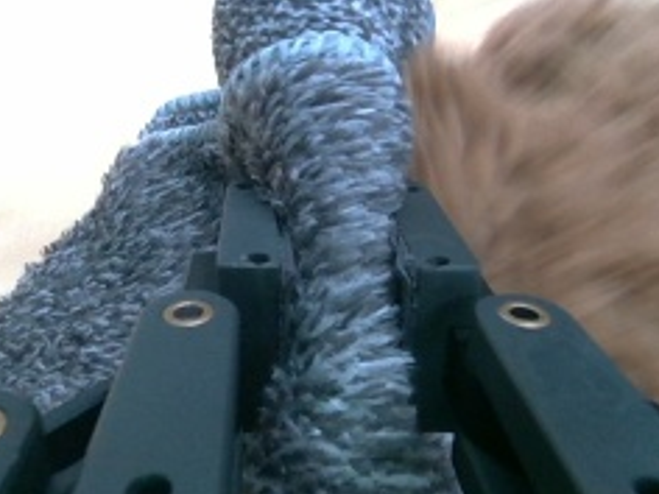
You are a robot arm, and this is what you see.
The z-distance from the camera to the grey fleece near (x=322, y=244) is 3.7 inches.
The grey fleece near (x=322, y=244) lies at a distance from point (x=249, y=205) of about 0.6 inches.
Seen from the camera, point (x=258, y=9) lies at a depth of 4.8 inches.
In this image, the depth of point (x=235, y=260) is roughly 3.3 inches.
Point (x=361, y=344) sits 3.4 inches from the camera.
